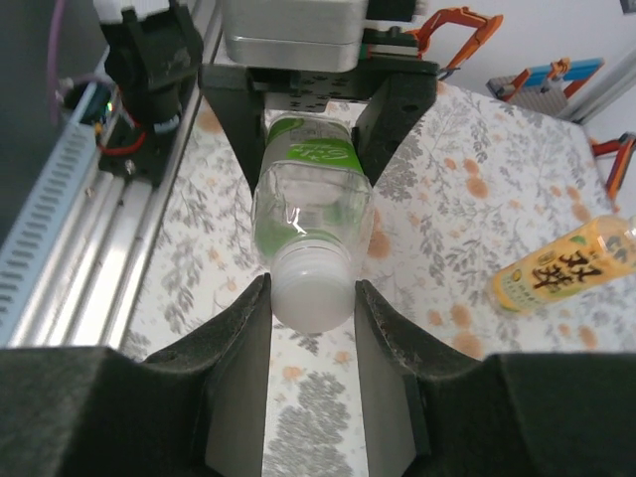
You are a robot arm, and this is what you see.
Using the camera's axis convention (x right, y down, z forward), give the vector in mm that goes from the gripper's fingertips to the tall amber-yellow bottle. (268, -3, 226)
